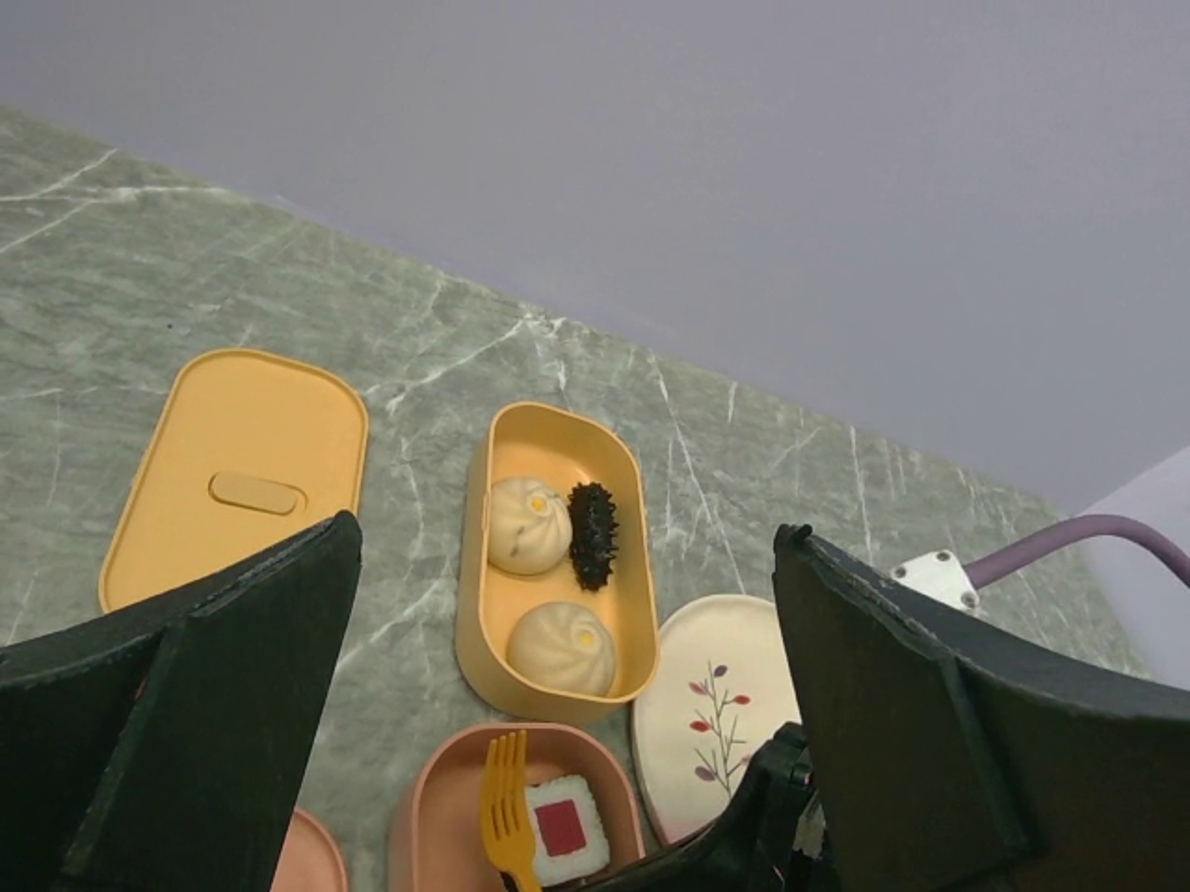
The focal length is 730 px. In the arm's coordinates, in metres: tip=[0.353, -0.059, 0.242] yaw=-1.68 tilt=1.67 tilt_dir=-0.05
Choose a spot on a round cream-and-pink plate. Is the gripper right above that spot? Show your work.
Round cream-and-pink plate: at (718, 716)
Spot straight below the gripper: (312, 845)
Gap right in the picture ≈ 0.206 m
Gap up in the picture ≈ 0.103 m
Picture right, in the arm's axes = (cos(yaw), sin(yaw)) = (cos(-1.68), sin(-1.68)) = (-0.109, -0.994)
Picture up, in the arm's axes = (-sin(yaw), cos(yaw)) = (0.994, -0.109)
Move = gap right × picture right + gap up × picture up = 0.206 × (-0.109, -0.994) + 0.103 × (0.994, -0.109) = (0.080, -0.216) m
Target = tip + move = (0.353, -0.059) + (0.080, -0.216) = (0.433, -0.275) m
Length of the move = √(0.080² + (-0.216)²) = 0.230 m
Lined up (within 0.02 m)? 0.230 ≥ 0.02, so no
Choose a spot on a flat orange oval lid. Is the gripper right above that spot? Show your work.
Flat orange oval lid: at (233, 474)
Spot straight below the gripper: (312, 845)
Gap right in the picture ≈ -0.087 m
Gap up in the picture ≈ 0.159 m
Picture right, in the arm's axes = (cos(yaw), sin(yaw)) = (cos(-1.68), sin(-1.68)) = (-0.109, -0.994)
Picture up, in the arm's axes = (-sin(yaw), cos(yaw)) = (0.994, -0.109)
Move = gap right × picture right + gap up × picture up = -0.087 × (-0.109, -0.994) + 0.159 × (0.994, -0.109) = (0.168, 0.069) m
Target = tip + move = (0.353, -0.059) + (0.168, 0.069) = (0.521, 0.010) m
Length of the move = √(0.168² + 0.069²) = 0.182 m
Lined up (within 0.02 m)? 0.182 ≥ 0.02, so no
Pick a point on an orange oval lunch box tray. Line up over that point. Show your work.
Orange oval lunch box tray: at (558, 432)
Spot straight below the gripper: (312, 845)
Gap right in the picture ≈ 0.081 m
Gap up in the picture ≈ 0.256 m
Picture right, in the arm's axes = (cos(yaw), sin(yaw)) = (cos(-1.68), sin(-1.68)) = (-0.109, -0.994)
Picture up, in the arm's axes = (-sin(yaw), cos(yaw)) = (0.994, -0.109)
Move = gap right × picture right + gap up × picture up = 0.081 × (-0.109, -0.994) + 0.256 × (0.994, -0.109) = (0.246, -0.108) m
Target = tip + move = (0.353, -0.059) + (0.246, -0.108) = (0.599, -0.167) m
Length of the move = √(0.246² + (-0.108)²) = 0.269 m
Lined up already (within 0.02 m)? 0.269 ≥ 0.02, so no
